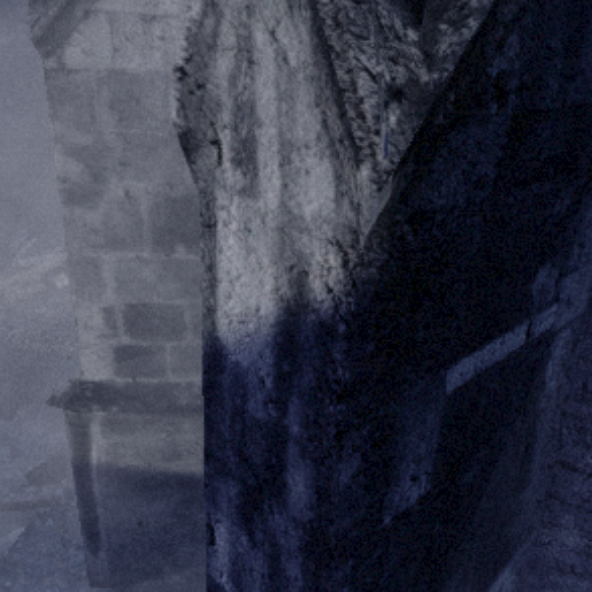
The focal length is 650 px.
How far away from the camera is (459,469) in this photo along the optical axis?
1833 mm

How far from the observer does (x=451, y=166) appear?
129 centimetres

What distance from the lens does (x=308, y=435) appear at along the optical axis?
145 cm

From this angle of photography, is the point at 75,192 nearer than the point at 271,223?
No

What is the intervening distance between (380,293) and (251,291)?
33 cm

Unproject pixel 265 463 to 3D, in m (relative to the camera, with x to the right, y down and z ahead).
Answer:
(-0.07, 0.41, 1.61)

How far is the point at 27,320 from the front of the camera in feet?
35.5

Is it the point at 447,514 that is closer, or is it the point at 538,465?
the point at 447,514

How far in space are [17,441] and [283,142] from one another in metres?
7.81

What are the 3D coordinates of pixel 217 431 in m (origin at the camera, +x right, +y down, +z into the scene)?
(-0.20, 0.35, 1.74)

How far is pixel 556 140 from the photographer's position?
1.56m

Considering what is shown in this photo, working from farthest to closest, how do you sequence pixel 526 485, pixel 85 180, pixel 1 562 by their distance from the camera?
pixel 1 562 > pixel 85 180 > pixel 526 485

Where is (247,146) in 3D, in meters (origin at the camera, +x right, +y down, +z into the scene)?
(-0.09, -0.31, 1.34)

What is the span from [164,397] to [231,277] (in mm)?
3541

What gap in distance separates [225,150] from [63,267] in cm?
1095

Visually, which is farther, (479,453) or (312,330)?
(479,453)

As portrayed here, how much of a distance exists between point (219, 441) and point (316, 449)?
39cm

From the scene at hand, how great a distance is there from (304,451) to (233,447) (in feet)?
0.95

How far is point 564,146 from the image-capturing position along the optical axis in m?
1.60

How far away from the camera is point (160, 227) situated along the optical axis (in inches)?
175

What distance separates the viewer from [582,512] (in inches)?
97.2

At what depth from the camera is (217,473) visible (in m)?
1.80

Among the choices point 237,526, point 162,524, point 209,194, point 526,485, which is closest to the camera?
point 209,194
